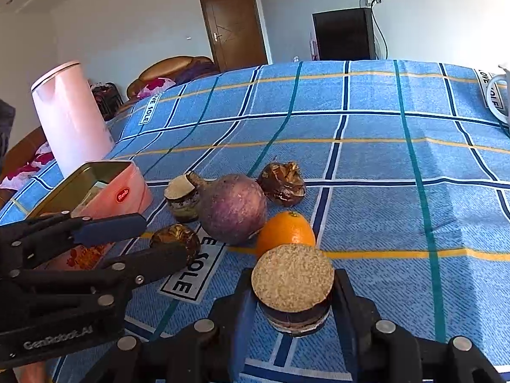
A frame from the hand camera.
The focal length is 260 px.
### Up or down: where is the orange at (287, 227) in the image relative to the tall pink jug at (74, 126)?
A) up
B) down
B

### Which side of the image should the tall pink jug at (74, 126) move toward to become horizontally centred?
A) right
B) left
A

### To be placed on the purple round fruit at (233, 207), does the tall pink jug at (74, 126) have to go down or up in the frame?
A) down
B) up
A

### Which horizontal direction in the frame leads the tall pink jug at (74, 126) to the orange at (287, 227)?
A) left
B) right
B

